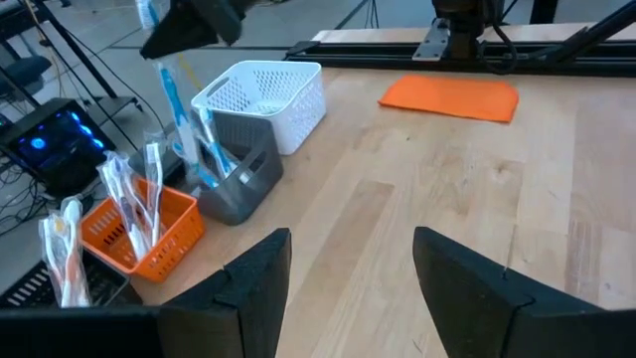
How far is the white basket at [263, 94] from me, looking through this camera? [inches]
roughly 24.9 in
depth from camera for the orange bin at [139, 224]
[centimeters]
roughly 41.4 cm
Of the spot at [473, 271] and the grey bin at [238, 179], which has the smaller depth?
the spot at [473, 271]
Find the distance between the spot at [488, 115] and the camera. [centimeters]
roughly 46.2 cm
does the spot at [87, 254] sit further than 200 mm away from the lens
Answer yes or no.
yes
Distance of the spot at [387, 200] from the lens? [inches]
roughly 15.9 in
